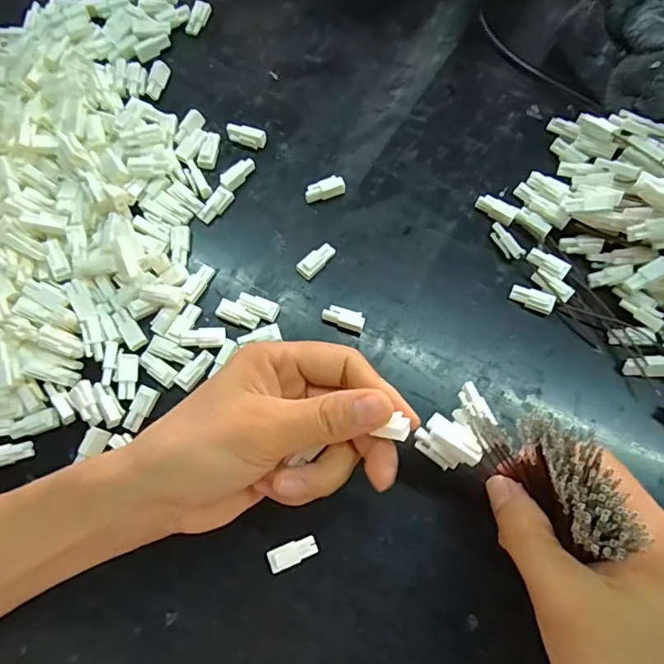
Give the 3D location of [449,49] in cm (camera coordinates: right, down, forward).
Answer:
(8.5, -20.4, 36.8)

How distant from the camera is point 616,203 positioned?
0.972ft

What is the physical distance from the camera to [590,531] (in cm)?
19.0

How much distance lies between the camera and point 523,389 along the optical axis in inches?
11.54

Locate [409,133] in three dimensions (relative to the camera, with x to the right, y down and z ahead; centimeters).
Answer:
(5.3, -13.5, 34.5)

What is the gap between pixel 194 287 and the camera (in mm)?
305

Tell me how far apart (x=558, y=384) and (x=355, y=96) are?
233 millimetres

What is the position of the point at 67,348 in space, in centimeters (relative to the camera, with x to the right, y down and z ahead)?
(-14.6, 0.9, 28.1)

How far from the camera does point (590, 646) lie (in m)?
0.199

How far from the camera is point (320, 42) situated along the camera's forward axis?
14.53 inches

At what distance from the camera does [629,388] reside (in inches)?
11.71

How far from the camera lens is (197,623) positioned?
0.257 meters

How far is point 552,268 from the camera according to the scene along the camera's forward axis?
308 mm

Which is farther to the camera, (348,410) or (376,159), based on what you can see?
(376,159)

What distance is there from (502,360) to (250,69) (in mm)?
264

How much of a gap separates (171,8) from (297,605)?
0.402m

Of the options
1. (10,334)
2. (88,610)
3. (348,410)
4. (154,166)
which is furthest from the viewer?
(154,166)

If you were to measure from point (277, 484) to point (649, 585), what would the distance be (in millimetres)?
151

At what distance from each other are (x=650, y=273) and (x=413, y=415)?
17.2cm

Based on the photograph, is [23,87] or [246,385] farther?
[23,87]

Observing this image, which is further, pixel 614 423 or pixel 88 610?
pixel 614 423

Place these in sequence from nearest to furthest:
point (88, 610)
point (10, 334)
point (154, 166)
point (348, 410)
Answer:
point (348, 410) < point (88, 610) < point (10, 334) < point (154, 166)

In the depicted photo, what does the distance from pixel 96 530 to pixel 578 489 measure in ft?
0.635
